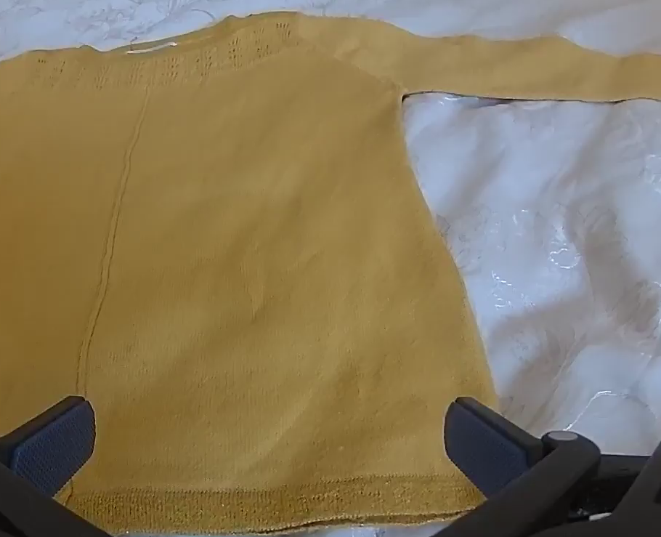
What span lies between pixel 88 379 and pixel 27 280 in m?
0.089

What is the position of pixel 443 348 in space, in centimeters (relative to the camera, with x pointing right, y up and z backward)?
(5.2, -3.6, -24.5)

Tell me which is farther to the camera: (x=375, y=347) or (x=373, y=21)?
(x=373, y=21)

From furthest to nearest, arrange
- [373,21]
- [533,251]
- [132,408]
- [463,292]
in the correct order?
[373,21]
[533,251]
[463,292]
[132,408]

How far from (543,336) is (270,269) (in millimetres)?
147

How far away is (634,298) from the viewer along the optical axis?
0.269m

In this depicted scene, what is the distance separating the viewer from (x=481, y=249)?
0.992 ft

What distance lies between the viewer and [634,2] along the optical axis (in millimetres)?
574

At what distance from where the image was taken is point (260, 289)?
0.884 ft

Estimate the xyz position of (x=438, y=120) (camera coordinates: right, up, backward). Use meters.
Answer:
(0.083, 0.112, -0.397)

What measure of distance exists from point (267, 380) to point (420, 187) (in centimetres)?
16.8

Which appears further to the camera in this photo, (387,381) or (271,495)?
(387,381)

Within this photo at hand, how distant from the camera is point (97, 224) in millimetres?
315

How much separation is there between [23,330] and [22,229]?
3.66 inches

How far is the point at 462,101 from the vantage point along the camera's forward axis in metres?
0.420

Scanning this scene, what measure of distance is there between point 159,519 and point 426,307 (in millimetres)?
155

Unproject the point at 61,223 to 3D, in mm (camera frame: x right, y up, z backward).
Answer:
(-171, 30, -316)

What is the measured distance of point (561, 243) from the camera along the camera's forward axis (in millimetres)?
312

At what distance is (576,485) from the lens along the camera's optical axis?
0.075 m

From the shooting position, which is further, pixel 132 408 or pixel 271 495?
pixel 132 408

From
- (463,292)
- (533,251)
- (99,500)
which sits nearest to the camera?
(99,500)

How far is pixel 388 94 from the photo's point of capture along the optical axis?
0.411 m

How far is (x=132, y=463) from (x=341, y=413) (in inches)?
3.54
